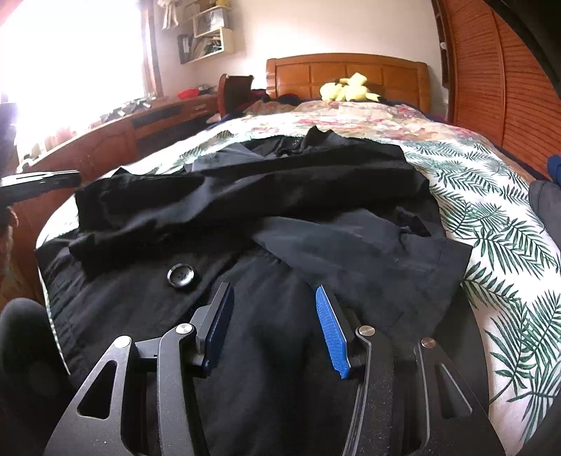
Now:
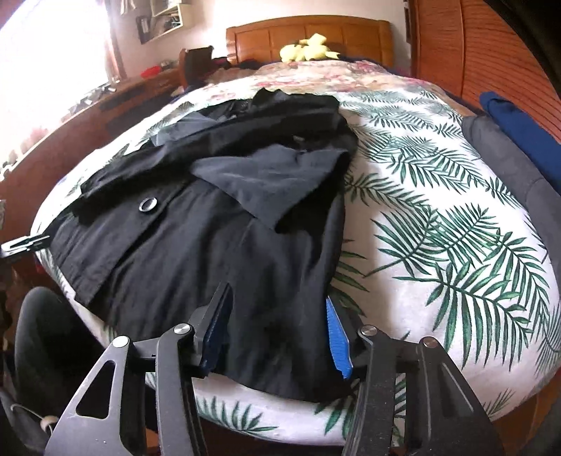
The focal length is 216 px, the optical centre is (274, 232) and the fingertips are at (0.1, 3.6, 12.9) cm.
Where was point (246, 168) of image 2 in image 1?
[339, 250]
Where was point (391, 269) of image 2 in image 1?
[505, 393]
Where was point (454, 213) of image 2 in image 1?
[538, 305]
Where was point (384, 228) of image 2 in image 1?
[498, 341]
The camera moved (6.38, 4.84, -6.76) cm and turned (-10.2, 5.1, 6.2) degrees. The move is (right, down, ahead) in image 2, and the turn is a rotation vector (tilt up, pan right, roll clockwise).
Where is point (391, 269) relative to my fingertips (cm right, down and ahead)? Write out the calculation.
Same point in image 1: (505, 393)
Lens distortion: too large to triangulate
Estimated depth ≈ 13.8 cm
Right of the camera ≈ 8.4 cm
Down from the camera ≈ 2.7 cm
From the fingertips = (right, down, depth) - fingertips = (8.4, 2.7, 13.8) - (0.1, 3.6, 12.9) = (8.3, -0.9, 0.9) cm
Would the fingertips close on that exact spot? no
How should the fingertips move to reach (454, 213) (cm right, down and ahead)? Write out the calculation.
Same point in image 1: (538, 305)
Lens distortion: too large to triangulate
Estimated depth ≈ 16.7 cm
Right of the camera ≈ 18.9 cm
Down from the camera ≈ -2.0 cm
From the fingertips = (right, down, depth) - fingertips = (18.9, -2.0, 16.7) - (0.1, 3.6, 12.9) = (18.8, -5.6, 3.8) cm
Would the fingertips close on that exact spot? no
